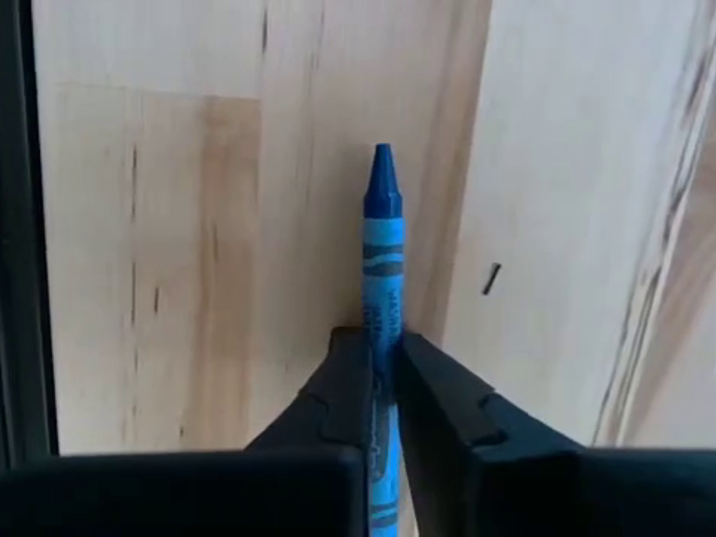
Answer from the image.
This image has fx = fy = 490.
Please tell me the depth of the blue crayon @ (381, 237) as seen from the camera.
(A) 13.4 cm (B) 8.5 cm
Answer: (B) 8.5 cm
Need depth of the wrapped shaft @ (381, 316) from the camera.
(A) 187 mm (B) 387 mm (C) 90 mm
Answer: (C) 90 mm
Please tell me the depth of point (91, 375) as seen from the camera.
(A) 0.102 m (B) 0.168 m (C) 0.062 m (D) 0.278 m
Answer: (A) 0.102 m
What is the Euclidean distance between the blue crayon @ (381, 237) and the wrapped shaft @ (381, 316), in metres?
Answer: 0.015 m
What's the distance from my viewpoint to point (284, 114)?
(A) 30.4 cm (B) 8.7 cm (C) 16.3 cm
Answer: (B) 8.7 cm
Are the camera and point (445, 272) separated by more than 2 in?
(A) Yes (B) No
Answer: (A) Yes
